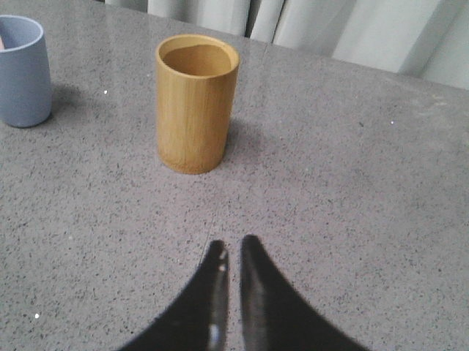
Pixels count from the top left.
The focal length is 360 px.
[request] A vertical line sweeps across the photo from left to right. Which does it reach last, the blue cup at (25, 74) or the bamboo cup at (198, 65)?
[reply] the bamboo cup
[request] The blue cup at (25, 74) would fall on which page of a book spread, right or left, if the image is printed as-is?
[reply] left
